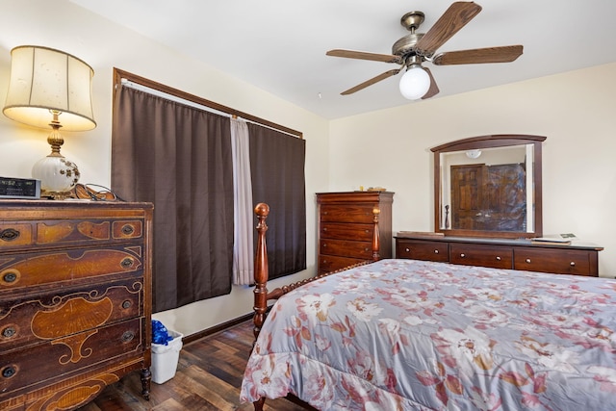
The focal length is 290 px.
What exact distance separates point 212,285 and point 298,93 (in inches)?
93.4

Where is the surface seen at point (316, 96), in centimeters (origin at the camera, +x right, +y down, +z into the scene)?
(10, -135, 362)

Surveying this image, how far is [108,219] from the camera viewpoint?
64.7 inches

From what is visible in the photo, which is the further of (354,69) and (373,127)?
(373,127)

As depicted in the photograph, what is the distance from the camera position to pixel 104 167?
2.11 m

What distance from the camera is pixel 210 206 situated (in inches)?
107

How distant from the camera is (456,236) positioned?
3504mm

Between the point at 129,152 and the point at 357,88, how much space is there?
73.8 inches

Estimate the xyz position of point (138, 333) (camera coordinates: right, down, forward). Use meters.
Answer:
(-1.02, 0.77, 1.76)

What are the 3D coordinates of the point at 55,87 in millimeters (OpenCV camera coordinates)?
(-1354, -634, 1567)

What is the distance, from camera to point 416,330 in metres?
1.16

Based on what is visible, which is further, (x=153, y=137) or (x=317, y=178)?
(x=317, y=178)

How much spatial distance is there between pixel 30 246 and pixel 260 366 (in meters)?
1.24

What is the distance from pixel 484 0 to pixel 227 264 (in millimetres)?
2890

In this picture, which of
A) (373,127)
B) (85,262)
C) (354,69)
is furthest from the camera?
(373,127)

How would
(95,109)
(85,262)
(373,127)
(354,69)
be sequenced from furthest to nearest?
1. (373,127)
2. (354,69)
3. (95,109)
4. (85,262)

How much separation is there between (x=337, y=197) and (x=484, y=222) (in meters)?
1.75

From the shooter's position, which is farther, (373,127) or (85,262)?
(373,127)

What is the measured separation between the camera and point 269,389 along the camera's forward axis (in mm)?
1412

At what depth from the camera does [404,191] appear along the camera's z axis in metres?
3.92

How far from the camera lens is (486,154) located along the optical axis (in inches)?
133

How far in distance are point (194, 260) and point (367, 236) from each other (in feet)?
6.67

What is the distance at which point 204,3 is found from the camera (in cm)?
198
